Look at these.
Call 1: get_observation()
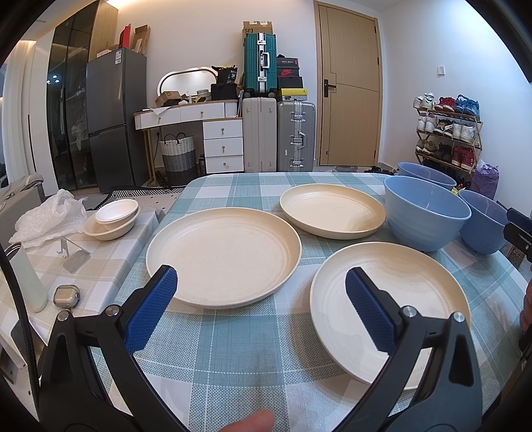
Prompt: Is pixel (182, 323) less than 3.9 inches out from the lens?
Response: No.

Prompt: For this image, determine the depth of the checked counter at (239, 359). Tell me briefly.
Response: Close to 6.4 inches.

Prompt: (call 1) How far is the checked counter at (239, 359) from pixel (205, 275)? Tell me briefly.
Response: Straight line: 5.4 inches.

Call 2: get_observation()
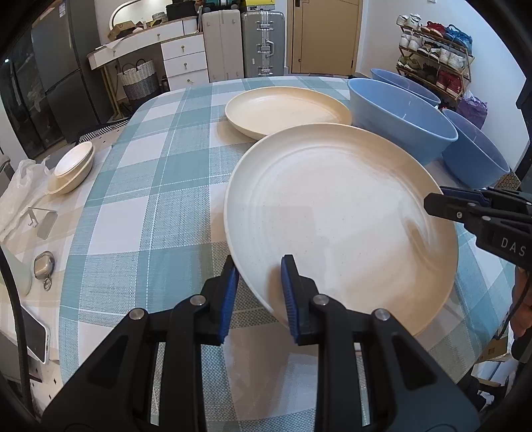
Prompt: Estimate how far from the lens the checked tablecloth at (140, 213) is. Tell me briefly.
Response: About 9.2 inches from the camera.

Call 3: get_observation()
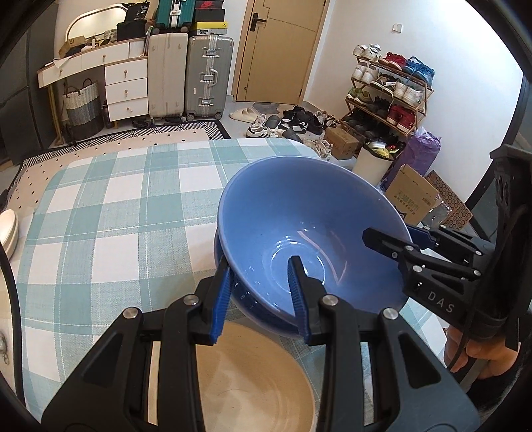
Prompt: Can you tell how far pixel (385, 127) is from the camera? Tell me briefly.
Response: The depth is 64.8 inches.

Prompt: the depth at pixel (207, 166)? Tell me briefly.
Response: Roughly 18.7 inches.

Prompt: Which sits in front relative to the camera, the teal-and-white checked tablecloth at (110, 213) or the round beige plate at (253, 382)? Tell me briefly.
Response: That would be the round beige plate.

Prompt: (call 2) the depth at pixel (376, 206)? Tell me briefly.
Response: Looks like 6.3 inches.

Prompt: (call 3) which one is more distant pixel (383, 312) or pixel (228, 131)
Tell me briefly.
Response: pixel (228, 131)

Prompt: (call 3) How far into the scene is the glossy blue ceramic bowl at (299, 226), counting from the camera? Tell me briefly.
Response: Its depth is about 8.8 inches.

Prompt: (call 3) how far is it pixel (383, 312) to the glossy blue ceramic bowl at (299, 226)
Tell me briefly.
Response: Estimated: 6.4 inches.

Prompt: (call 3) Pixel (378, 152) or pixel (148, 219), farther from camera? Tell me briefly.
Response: I think pixel (378, 152).

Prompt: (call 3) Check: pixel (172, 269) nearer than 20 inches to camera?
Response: Yes.

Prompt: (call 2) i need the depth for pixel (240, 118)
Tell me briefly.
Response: It's roughly 14.0 inches from the lens.

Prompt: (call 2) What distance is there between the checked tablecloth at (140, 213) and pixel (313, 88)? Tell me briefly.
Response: 21.1 inches

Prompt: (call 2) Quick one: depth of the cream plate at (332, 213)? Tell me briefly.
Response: I'd estimate 6.3 inches.

